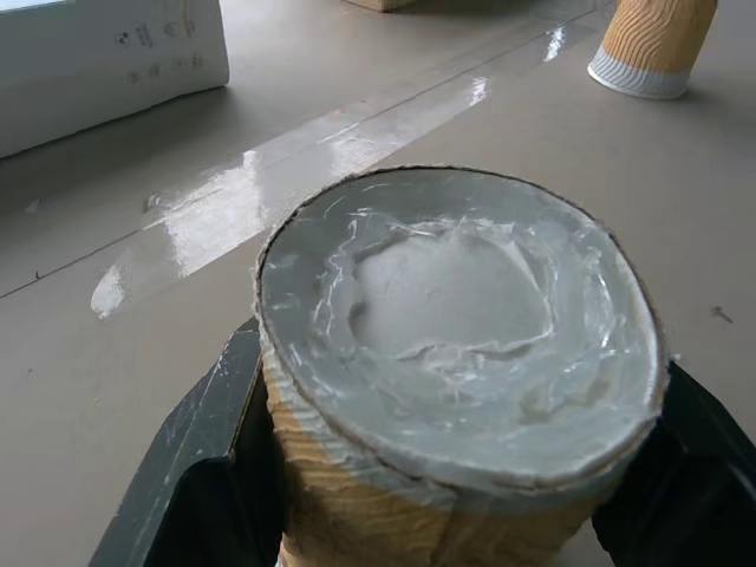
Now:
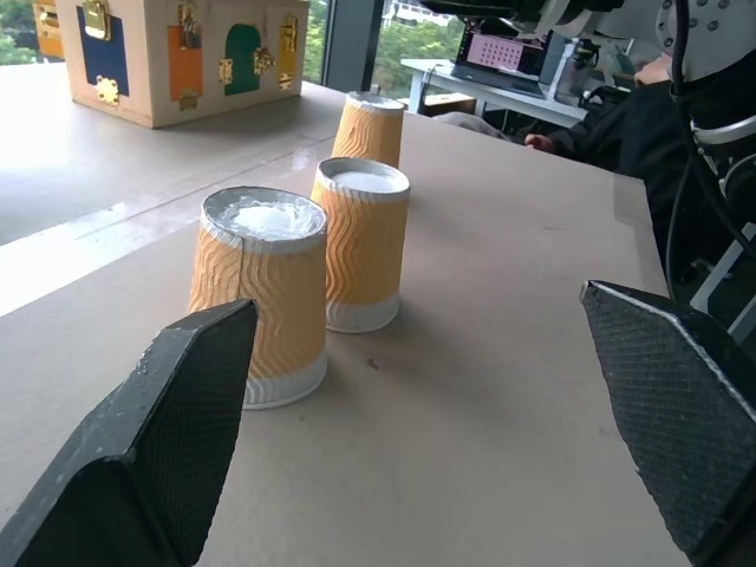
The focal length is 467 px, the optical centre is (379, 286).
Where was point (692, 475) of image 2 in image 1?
on the gripper
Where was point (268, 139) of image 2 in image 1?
[508, 21]
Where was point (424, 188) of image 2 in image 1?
[720, 78]
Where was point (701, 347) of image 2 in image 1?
on the gripper
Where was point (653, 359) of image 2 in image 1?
on the gripper
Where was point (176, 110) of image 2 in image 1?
out of view
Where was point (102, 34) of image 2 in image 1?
out of view
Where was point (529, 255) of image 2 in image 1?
out of view
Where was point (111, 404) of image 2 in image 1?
on the gripper
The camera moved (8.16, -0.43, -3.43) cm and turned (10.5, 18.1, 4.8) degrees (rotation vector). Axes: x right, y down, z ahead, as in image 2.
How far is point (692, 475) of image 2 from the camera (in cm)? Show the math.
Same point in image 1: it moves with the camera, so can't triangulate
Estimated depth ≈ 6.3 cm
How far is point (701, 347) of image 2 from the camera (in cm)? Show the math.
Same point in image 1: it moves with the camera, so can't triangulate
Estimated depth ≈ 6.4 cm
